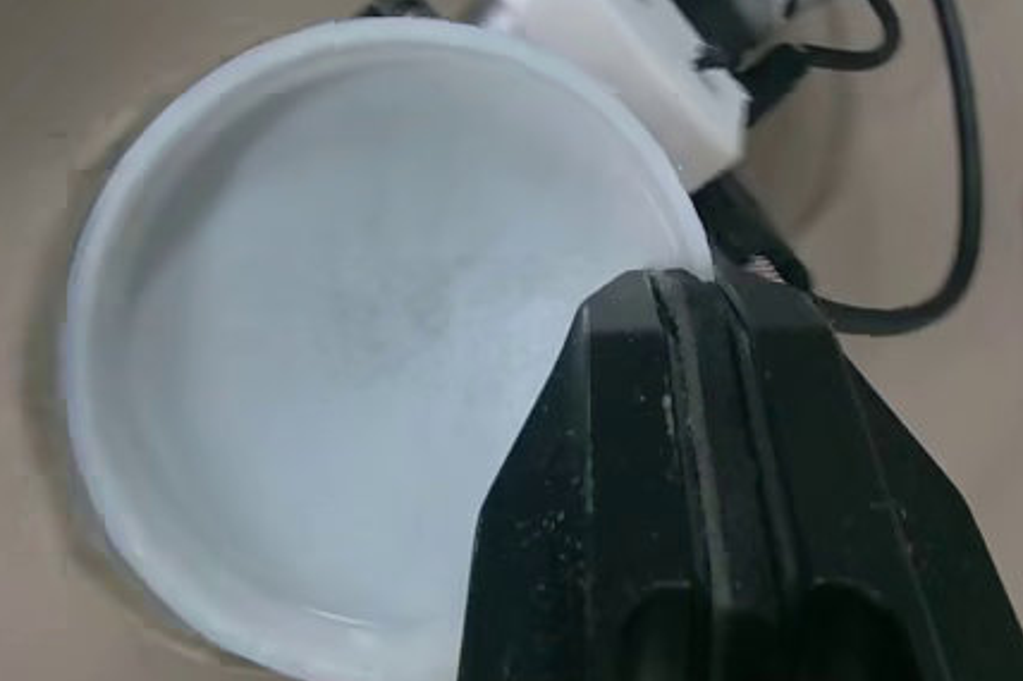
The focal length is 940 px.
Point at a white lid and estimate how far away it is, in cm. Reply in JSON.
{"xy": [340, 261], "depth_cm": 10.0}
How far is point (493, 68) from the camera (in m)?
0.095
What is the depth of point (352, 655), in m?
0.090
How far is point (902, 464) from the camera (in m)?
0.066
